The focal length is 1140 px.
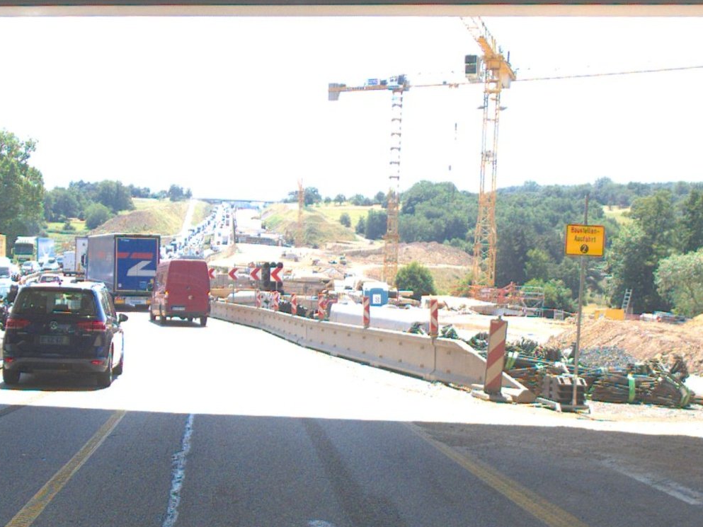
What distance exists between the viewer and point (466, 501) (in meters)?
8.79

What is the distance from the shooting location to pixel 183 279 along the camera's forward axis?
46.3 m

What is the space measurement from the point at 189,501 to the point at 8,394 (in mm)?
9630

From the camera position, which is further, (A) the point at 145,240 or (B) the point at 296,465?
(A) the point at 145,240

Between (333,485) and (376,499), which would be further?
(333,485)

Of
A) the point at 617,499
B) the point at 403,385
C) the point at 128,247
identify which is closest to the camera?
the point at 617,499

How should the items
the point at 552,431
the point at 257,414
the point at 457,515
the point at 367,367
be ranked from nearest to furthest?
the point at 457,515 → the point at 552,431 → the point at 257,414 → the point at 367,367

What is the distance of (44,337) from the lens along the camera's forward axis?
1717 cm

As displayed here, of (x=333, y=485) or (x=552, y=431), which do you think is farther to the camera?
(x=552, y=431)

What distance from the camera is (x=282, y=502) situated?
860 cm

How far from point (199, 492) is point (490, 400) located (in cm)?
953

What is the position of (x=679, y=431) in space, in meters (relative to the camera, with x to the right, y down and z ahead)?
(4.11, 2.01, 14.62)

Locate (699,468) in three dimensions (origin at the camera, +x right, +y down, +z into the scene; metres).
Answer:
(3.28, 1.85, 10.98)

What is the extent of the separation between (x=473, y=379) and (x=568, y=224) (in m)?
3.82

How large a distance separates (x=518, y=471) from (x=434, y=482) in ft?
3.72

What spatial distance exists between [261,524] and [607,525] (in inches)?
95.2

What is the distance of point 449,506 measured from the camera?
8633 millimetres

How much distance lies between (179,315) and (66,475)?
121 feet

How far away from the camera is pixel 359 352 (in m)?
27.5

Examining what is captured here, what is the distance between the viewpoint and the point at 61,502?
8347mm

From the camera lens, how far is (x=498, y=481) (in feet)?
32.6

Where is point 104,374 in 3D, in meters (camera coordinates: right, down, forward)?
(-3.91, 1.67, 17.84)

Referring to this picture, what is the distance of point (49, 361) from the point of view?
56.7 feet
